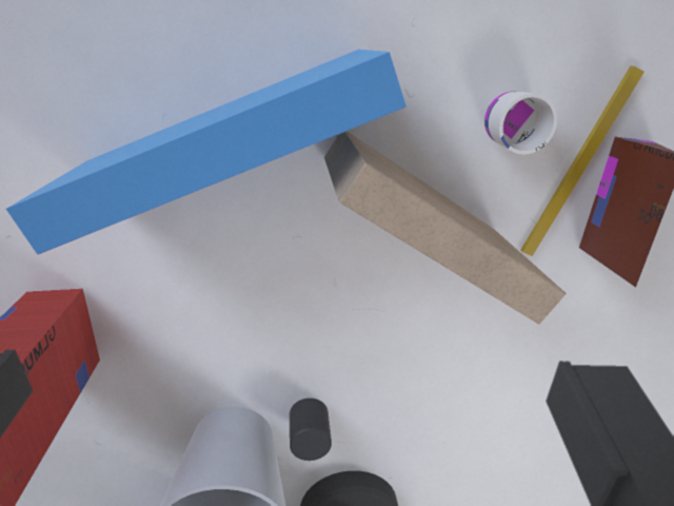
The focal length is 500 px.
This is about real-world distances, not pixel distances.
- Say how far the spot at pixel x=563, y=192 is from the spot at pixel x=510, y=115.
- about 7 centimeters
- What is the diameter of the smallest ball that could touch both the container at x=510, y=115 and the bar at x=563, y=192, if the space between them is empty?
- about 4 centimeters
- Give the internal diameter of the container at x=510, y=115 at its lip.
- about 3 centimeters
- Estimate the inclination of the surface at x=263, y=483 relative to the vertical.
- about 9°
